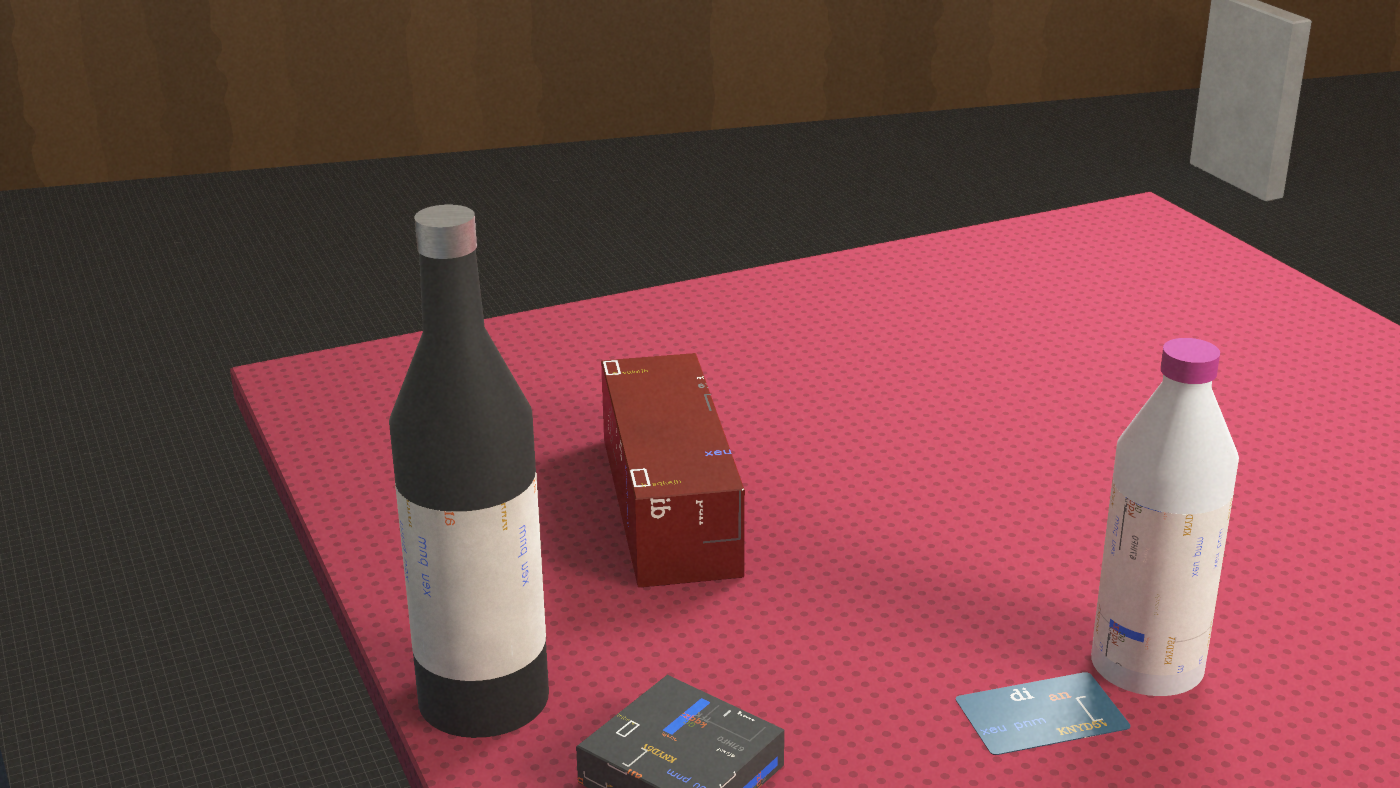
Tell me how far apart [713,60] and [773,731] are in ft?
11.960

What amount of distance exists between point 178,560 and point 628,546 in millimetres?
1787

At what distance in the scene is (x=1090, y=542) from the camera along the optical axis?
1.154 m

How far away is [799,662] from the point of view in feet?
3.412

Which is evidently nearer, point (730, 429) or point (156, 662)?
point (730, 429)

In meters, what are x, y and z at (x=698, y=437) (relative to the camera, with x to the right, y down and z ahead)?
(-0.001, 0.029, 1.146)

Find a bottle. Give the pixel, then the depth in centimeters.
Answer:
(1166, 530), 95.7 centimeters

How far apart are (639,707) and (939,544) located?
0.281 meters

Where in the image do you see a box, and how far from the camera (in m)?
[680,743], 0.934 m

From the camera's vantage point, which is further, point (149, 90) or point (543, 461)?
point (149, 90)

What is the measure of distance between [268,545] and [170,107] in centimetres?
176.9

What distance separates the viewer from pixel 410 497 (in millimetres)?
917

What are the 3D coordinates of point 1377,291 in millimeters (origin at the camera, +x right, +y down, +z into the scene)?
(1409, -213, 3613)

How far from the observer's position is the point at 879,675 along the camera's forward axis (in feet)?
3.373

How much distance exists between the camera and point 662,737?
93.8cm

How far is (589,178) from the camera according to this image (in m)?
4.220

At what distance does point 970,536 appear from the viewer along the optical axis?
3.809 ft

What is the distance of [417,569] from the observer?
0.939 m

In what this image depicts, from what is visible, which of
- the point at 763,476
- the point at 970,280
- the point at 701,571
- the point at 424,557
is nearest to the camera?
the point at 424,557
